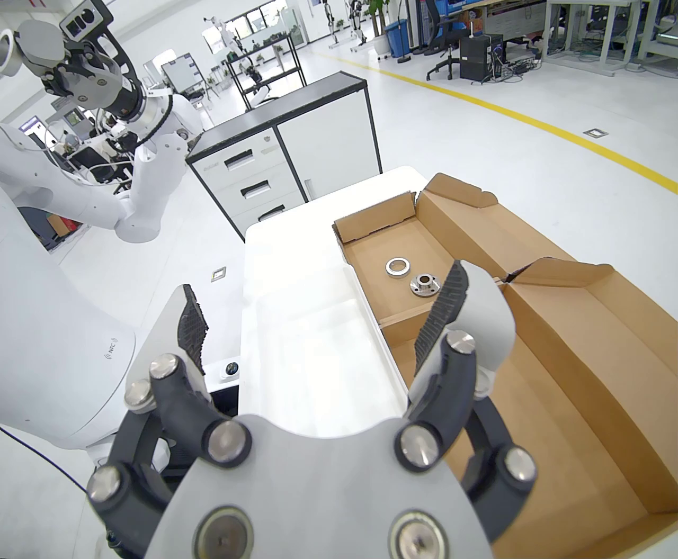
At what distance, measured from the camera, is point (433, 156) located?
214.8 cm

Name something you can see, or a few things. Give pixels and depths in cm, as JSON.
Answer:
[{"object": "grey drawer cabinet", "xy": [296, 143], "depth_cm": 99.0}]

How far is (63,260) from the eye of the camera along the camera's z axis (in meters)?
3.193

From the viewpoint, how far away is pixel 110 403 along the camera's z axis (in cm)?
38.5

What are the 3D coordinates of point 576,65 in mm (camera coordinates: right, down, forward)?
(2701, -2187, 2399)

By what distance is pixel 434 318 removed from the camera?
0.314 ft

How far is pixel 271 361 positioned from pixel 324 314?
5.48 inches

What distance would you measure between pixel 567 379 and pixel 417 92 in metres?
3.904

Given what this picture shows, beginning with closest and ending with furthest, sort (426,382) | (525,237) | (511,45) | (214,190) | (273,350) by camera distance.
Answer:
(426,382)
(273,350)
(525,237)
(214,190)
(511,45)

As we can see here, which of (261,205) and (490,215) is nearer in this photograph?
(490,215)

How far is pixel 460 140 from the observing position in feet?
7.127

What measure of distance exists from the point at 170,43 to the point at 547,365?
7.490 meters

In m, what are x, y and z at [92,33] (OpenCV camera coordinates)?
(-0.325, -0.332, 0.322)

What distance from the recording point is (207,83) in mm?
5246

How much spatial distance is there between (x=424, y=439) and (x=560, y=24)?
5113 mm

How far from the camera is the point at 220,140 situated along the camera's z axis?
3.236 feet

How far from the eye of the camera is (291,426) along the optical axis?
411 mm
